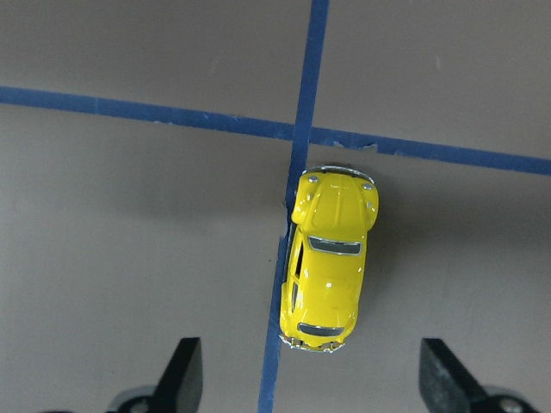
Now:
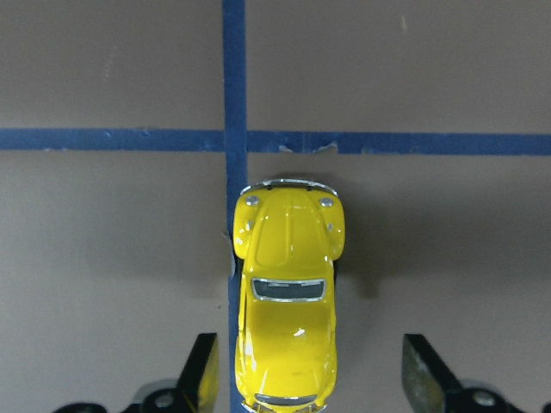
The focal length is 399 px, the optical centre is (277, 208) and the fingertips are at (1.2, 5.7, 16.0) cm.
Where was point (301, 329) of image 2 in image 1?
[341, 275]
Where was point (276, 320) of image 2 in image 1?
[324, 266]
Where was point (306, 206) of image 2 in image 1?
[352, 187]
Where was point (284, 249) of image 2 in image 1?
[334, 218]
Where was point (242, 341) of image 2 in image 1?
[292, 283]
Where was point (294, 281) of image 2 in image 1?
[338, 241]
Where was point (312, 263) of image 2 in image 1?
[353, 230]
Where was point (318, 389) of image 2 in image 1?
[346, 324]
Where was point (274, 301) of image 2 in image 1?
[324, 253]
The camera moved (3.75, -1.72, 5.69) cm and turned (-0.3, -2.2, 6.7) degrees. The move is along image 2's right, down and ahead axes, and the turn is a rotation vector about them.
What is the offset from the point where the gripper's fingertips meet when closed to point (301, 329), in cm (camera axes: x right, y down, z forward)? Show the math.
Same point in image 1: (341, 275)
Lens distortion: small
Corrected for the turn = (341, 275) rotated by (0.3, 2.2, -6.7) degrees = (364, 264)
Parallax in y = 264 - 329 = -65 px
Pixels from centre = 264 - 208 = 56 px
Depth = (focal length * move down - pixels from centre * move ahead) / parallax = (399 * (-1.72) - 56 * 5.69) / (-65) = (-686.28 - 318.64) / (-65) = -1004.92 / (-65) = 15.5 cm
Right of the camera = (x - centre x) * depth / focal length = (301 - 277) * 15.5 / 399 = 0.9 cm
Down from the camera = (y - centre y) * depth / focal length = (329 - 208) * 15.5 / 399 = 4.7 cm
Offset = (right, down, depth) - fingertips = (0.9, 4.7, 15.5) - (1.2, 5.7, 16.0) = (-0.3, -1.0, -0.5) cm
Between the fingers? maybe
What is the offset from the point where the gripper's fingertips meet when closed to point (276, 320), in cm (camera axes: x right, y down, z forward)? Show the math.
Same point in image 1: (324, 266)
Lens distortion: small
Corrected for the turn = (324, 266) rotated by (0.3, 2.2, -6.7) degrees = (346, 257)
Parallax in x = 346 - 276 = 70 px
Pixels from centre = 346 - 277 = 69 px
Depth = (focal length * move right - pixels from centre * move ahead) / parallax = (399 * 3.75 - 69 * 5.69) / 70 = (1496.25 - 392.61) / 70 = 1103.64 / 70 = 15.8 cm
Right of the camera = (x - centre x) * depth / focal length = (276 - 277) * 15.8 / 399 = 0.0 cm
Down from the camera = (y - centre y) * depth / focal length = (320 - 208) * 15.8 / 399 = 4.4 cm
Offset = (right, down, depth) - fingertips = (0.0, 4.4, 15.8) - (1.2, 5.7, 16.0) = (-1.2, -1.3, -0.2) cm
Between the fingers? maybe
